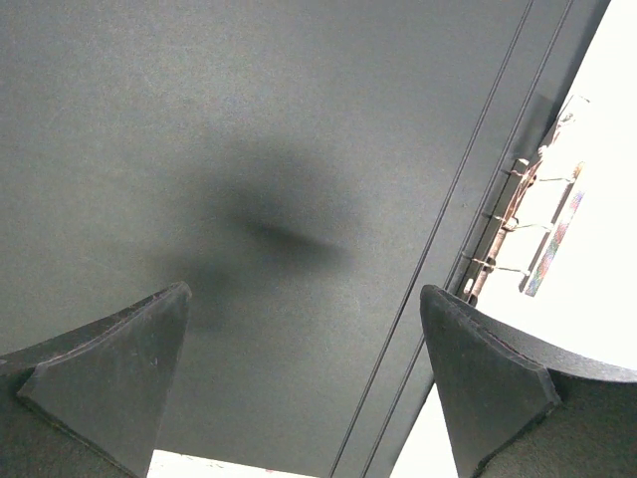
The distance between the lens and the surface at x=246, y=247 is 18 cm.
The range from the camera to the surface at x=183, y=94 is 16 cm.
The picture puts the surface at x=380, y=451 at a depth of 23 cm.
